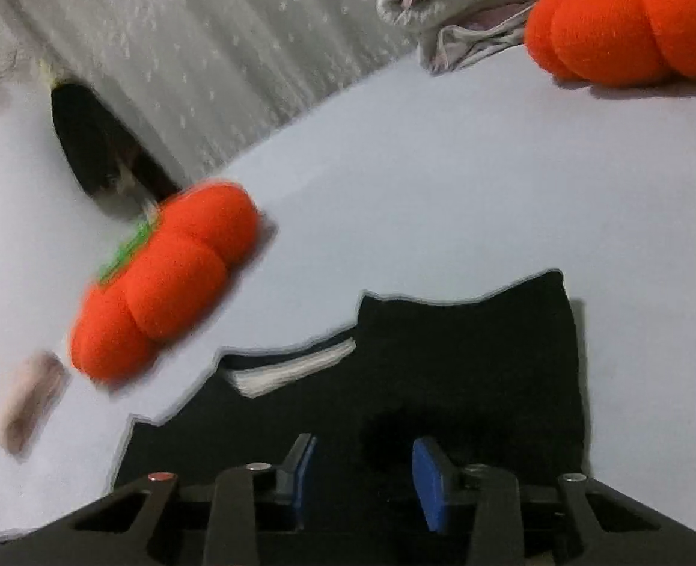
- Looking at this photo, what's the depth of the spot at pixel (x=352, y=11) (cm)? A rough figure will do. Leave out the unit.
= 197
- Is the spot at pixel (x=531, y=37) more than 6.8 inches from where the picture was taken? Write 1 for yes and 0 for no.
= 1
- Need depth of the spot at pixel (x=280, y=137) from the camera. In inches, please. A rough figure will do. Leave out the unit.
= 42
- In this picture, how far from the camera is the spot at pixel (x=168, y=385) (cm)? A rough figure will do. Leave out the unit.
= 40
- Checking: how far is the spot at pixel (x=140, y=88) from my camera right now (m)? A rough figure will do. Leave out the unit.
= 2.22
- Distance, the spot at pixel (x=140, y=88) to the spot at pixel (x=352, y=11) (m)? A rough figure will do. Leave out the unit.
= 1.24
